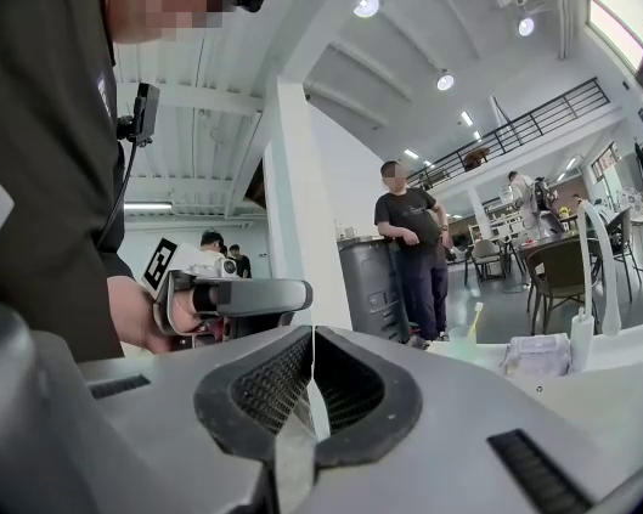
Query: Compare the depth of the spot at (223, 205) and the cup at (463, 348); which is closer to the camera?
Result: The cup at (463, 348)
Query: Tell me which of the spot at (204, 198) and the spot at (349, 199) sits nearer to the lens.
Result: The spot at (349, 199)
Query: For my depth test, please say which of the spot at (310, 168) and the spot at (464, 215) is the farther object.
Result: The spot at (464, 215)
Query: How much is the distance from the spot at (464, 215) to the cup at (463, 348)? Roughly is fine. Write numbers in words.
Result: Eight hundred eighty-six centimetres
